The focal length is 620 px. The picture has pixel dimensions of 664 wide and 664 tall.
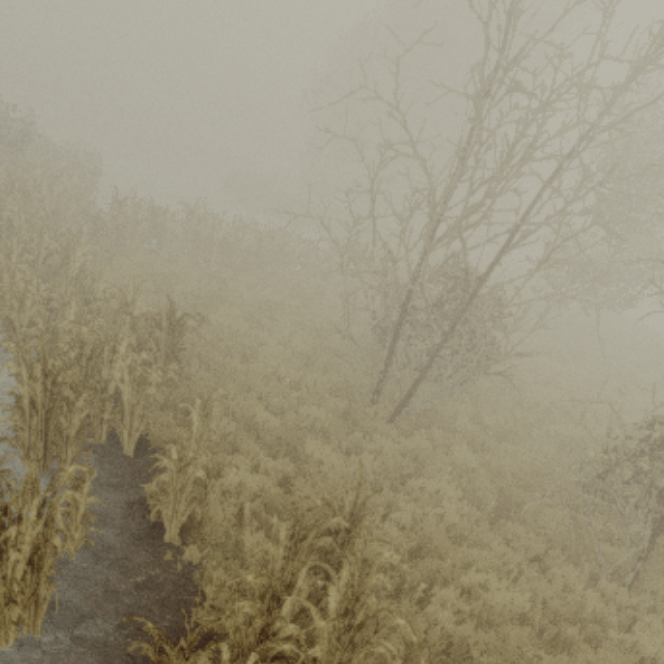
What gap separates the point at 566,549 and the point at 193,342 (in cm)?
871

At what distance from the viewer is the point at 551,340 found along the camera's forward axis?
2481cm

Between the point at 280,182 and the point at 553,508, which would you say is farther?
the point at 280,182

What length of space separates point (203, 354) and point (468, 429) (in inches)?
225

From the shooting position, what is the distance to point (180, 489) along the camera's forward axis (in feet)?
23.7

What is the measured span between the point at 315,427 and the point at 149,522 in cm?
375

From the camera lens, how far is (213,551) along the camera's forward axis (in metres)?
7.43

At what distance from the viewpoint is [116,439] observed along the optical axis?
9409 millimetres

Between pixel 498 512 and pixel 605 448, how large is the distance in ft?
9.81

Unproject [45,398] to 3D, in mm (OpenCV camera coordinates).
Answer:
(-3780, 887, 7776)

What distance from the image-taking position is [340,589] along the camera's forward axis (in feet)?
17.5

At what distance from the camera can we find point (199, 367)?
42.6 feet

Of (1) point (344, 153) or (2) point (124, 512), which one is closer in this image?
(2) point (124, 512)

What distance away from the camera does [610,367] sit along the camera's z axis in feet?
76.7

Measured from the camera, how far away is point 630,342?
28.6 meters

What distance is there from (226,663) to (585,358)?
67.9 feet

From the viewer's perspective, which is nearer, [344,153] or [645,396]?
[645,396]

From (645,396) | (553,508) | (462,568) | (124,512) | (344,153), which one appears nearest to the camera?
(124,512)

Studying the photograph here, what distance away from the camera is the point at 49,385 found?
7750 millimetres

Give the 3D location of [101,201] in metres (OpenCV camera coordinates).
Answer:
(-11.39, -6.24, 30.38)

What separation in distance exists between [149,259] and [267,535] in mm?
13066

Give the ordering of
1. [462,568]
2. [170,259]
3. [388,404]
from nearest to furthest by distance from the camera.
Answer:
[462,568] → [388,404] → [170,259]
